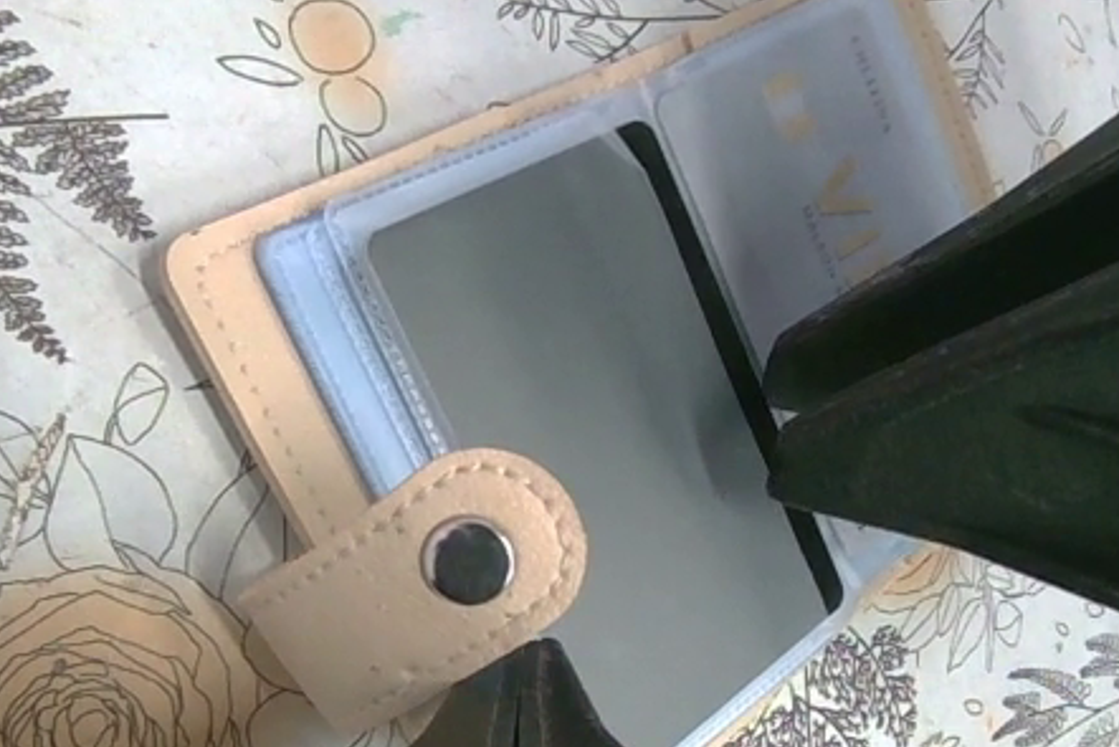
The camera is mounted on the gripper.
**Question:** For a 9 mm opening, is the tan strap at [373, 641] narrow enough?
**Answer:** No.

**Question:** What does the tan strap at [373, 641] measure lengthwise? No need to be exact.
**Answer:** Estimated 37 mm.

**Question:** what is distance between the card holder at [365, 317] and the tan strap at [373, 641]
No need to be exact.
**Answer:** approx 43 mm

